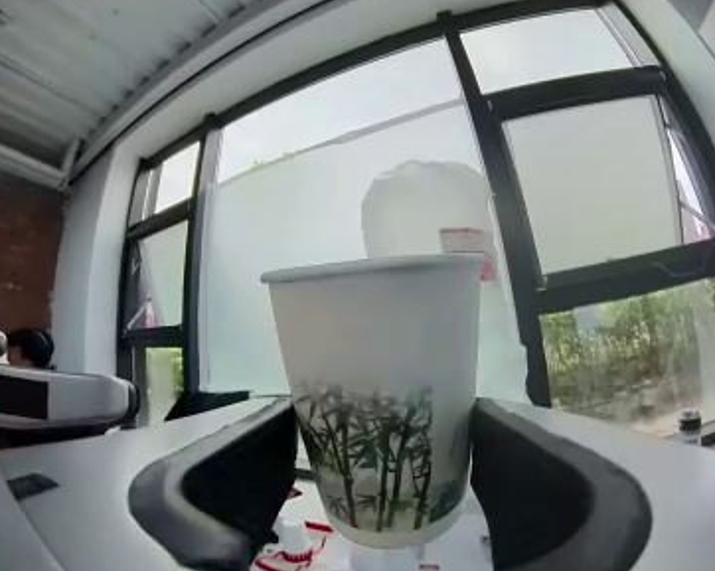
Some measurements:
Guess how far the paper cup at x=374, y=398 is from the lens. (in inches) ~2.8 in
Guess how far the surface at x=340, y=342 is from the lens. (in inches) ~2.8 in
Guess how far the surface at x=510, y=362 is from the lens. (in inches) ~18.6 in
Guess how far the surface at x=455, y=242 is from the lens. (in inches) ~19.3 in
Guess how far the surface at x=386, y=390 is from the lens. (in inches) ~2.8 in
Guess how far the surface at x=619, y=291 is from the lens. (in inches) ~32.0 in
